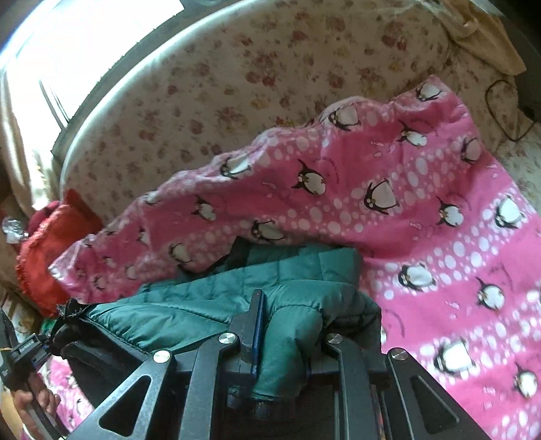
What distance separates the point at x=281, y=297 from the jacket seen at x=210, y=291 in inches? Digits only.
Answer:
8.1
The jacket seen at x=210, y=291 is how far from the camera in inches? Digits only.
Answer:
11.0
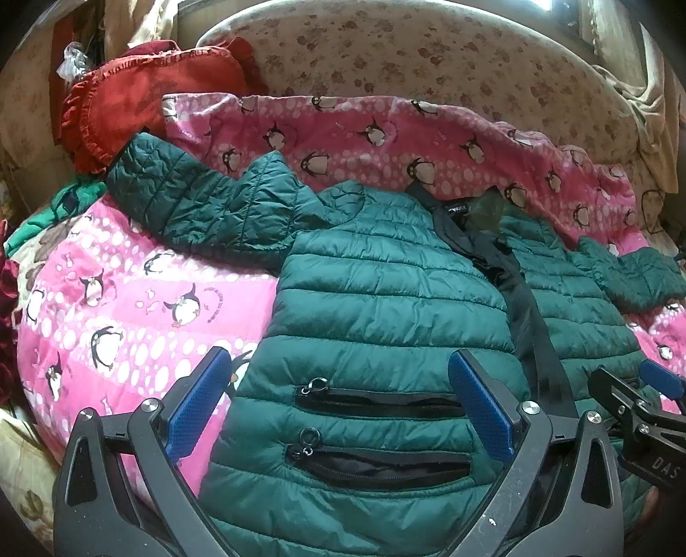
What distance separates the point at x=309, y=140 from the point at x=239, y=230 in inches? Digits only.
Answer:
10.0
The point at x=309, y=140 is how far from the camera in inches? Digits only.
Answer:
16.8
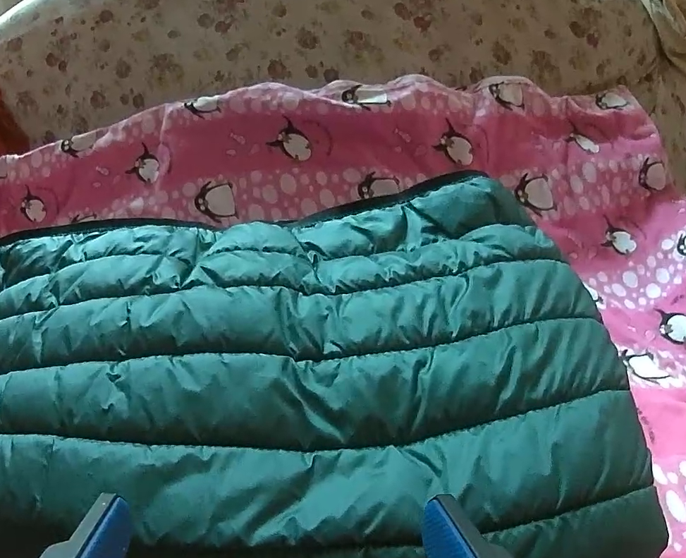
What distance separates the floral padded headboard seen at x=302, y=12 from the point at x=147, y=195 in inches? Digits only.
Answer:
12.3
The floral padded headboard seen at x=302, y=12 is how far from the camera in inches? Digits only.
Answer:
19.4
